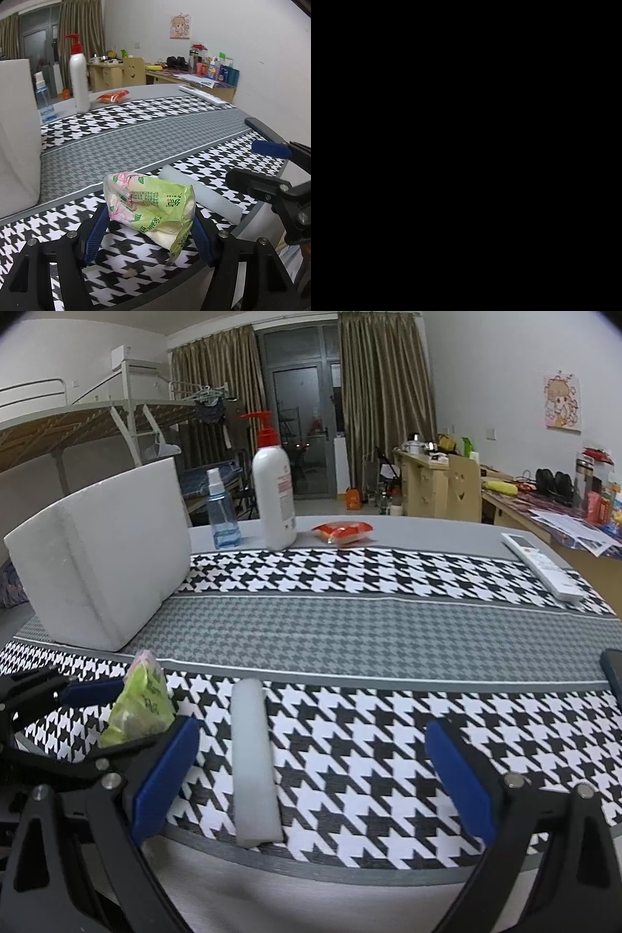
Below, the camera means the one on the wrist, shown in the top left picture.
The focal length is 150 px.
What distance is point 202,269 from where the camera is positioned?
96 mm

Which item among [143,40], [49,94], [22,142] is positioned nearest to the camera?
[22,142]

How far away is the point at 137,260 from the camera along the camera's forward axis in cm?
10.1

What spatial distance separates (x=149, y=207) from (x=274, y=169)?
258mm

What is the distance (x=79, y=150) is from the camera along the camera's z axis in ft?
0.674

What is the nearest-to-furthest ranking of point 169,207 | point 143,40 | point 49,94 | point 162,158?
point 169,207 < point 162,158 < point 49,94 < point 143,40

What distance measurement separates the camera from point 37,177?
14.3 centimetres

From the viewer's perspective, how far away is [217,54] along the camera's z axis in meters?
0.965

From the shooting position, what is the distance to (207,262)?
63 mm

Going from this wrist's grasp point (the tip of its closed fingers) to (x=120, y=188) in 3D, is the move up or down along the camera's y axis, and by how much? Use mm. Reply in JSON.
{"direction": "up", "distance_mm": 20}

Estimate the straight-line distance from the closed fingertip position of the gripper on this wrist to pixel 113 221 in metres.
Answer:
0.038

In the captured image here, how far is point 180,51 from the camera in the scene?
1266 millimetres

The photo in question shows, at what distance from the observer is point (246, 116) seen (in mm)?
405

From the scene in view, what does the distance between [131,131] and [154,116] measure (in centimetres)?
7.9

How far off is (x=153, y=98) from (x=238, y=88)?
94.9 centimetres

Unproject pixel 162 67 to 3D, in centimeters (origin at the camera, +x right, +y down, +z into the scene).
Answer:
(7.7, -81.6, 118.6)

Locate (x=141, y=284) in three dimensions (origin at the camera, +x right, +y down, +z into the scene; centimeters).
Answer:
(-1.0, 10.2, 8.4)

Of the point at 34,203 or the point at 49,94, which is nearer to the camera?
the point at 34,203

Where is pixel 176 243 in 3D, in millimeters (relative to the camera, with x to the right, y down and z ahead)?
(15, 60, 87)

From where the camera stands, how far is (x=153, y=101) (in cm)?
38.9

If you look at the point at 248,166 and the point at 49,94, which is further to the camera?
the point at 49,94

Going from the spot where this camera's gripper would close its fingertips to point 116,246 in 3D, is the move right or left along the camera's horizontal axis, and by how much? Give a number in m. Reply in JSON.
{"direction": "left", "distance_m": 0.027}

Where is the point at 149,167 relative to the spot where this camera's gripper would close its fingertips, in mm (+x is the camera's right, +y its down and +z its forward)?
(0, -29, 62)

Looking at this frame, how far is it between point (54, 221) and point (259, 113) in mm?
1258

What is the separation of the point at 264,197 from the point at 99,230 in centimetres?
11.4

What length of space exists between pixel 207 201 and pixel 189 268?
0.072 metres

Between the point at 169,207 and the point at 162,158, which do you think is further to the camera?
the point at 162,158
